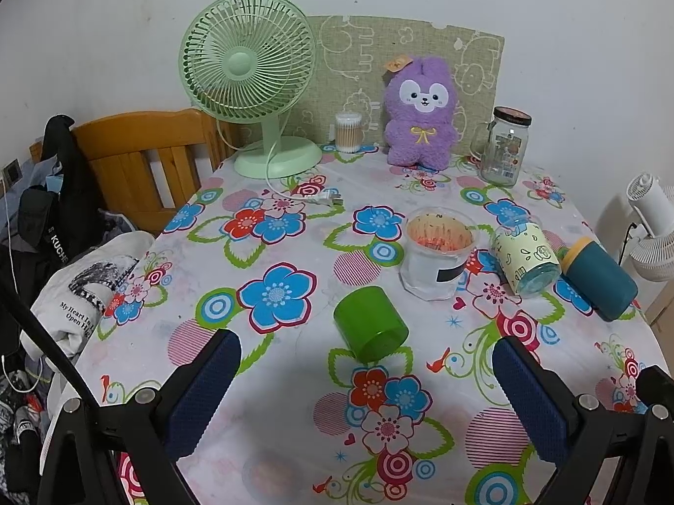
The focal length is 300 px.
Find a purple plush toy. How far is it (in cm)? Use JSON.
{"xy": [423, 112], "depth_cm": 50.2}
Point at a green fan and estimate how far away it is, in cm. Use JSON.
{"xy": [253, 85], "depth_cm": 37.5}
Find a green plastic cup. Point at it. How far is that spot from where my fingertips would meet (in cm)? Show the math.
Where the fingertips would meet: pixel (364, 324), depth ≈ 13.1 cm
Green plastic cup: pixel (370, 324), depth ≈ 23.5 cm
Ahead = object depth - fingertip depth = 23.5 - 13.1 = 10.4 cm
Right of the fingertips ≈ 0.5 cm
Down from the fingertips ≈ 2.7 cm
Straight-line distance = √(ahead² + right² + down²) = √(10.4² + 0.5² + 2.7²) = 10.8 cm
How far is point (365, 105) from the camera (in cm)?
59.1
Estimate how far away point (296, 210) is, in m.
0.43
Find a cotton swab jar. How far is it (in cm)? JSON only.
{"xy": [350, 132], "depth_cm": 58.4}
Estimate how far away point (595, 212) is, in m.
0.70
